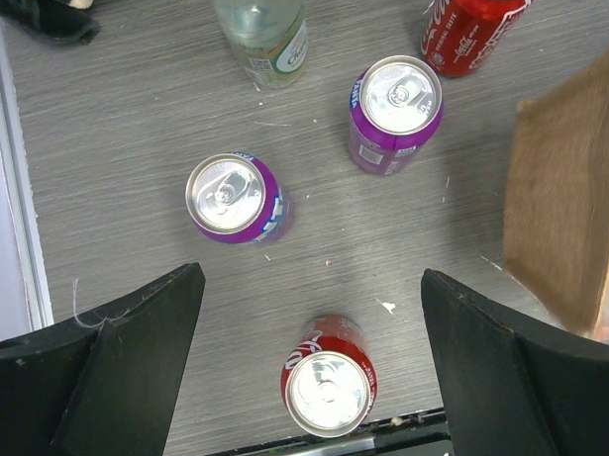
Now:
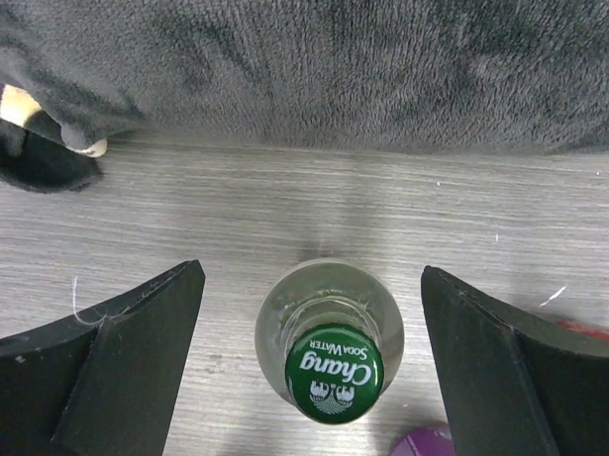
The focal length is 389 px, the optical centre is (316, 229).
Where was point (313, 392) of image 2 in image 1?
out of view
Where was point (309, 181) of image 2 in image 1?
out of view
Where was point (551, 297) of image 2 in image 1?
[429, 5]
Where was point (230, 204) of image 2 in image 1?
[192, 17]
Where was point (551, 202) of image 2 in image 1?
out of view
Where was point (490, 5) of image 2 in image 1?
out of view
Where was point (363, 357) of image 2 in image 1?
out of view
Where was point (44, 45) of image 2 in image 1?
out of view
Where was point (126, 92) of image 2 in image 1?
out of view
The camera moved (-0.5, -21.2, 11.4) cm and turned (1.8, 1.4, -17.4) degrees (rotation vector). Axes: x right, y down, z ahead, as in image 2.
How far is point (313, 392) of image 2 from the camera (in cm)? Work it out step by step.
In image 1: out of view, so can't triangulate
Depth ≈ 9.8 cm
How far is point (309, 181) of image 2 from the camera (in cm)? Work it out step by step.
In image 1: out of view, so can't triangulate
Depth ≈ 27.7 cm
